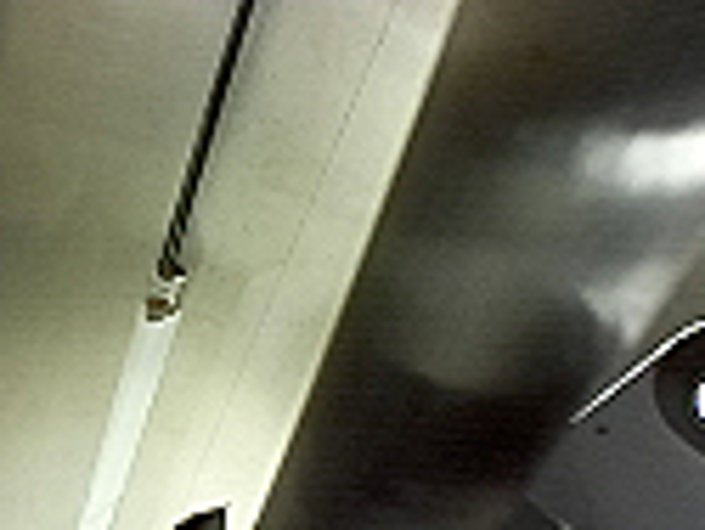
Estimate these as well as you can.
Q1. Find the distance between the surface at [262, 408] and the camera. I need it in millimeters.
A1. Roughly 882 millimeters.

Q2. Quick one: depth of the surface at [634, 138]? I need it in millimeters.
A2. Roughly 114 millimeters.

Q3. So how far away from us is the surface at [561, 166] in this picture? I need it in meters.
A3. Roughly 0.117 meters.

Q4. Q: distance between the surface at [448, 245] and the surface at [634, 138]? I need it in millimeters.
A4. Roughly 45 millimeters.

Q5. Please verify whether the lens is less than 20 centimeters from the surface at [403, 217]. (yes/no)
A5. Yes.

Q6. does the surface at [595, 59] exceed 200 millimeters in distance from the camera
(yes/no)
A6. No.

